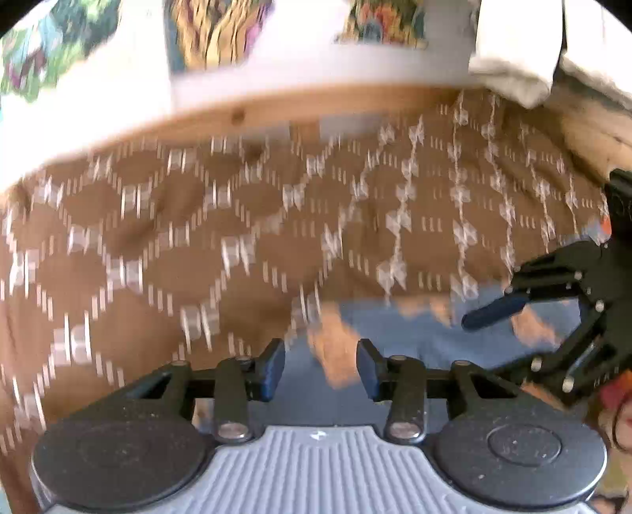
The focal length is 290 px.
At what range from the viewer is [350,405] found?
192 mm

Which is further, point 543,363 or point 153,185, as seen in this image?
point 153,185

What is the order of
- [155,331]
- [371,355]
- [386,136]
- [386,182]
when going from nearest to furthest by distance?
1. [371,355]
2. [155,331]
3. [386,182]
4. [386,136]

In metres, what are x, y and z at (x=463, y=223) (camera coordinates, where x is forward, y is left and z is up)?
(0.303, -0.174, 0.053)

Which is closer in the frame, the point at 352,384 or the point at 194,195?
the point at 352,384

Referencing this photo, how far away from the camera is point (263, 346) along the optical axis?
22.5 centimetres

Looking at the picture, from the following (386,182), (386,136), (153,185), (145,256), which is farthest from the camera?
(386,136)

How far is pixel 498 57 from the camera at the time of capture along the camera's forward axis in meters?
0.282

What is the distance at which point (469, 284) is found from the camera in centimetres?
26.3

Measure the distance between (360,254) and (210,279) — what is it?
15.5cm

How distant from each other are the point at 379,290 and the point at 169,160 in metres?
0.278

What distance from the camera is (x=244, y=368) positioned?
9.6cm

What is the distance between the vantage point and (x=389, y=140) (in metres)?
0.443

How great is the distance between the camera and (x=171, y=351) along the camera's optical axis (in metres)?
0.183

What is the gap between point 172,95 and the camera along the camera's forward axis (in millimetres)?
372

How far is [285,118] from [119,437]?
18.64 inches

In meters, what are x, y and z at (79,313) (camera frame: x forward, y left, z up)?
(0.153, 0.167, -0.031)

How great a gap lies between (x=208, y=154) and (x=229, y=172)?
0.037 m

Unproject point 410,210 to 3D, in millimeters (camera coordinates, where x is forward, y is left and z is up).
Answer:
(324, -113, 70)

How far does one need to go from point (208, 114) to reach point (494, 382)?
45.1cm

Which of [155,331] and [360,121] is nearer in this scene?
[155,331]

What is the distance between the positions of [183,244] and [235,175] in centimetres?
13.8

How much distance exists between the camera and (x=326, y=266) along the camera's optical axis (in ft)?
0.916
